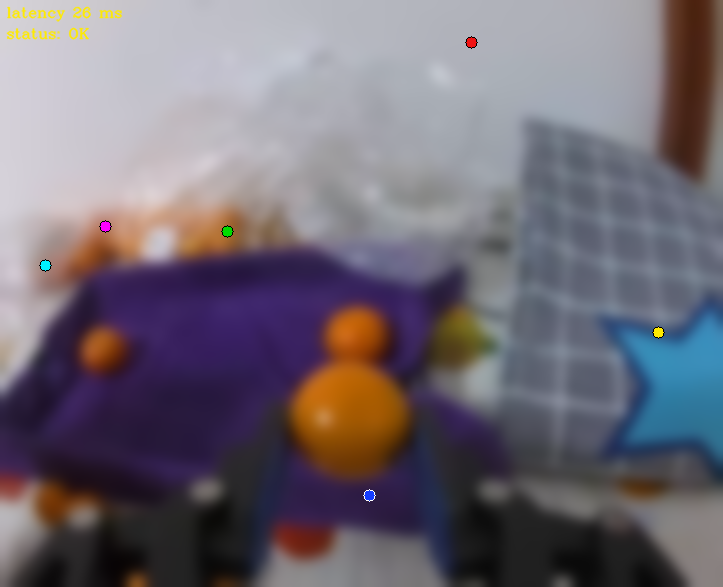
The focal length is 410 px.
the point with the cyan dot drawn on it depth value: 383 millimetres
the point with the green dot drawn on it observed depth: 414 millimetres
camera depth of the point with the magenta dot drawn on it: 461 millimetres
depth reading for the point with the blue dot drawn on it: 181 millimetres
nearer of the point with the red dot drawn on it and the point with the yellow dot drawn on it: the point with the yellow dot drawn on it
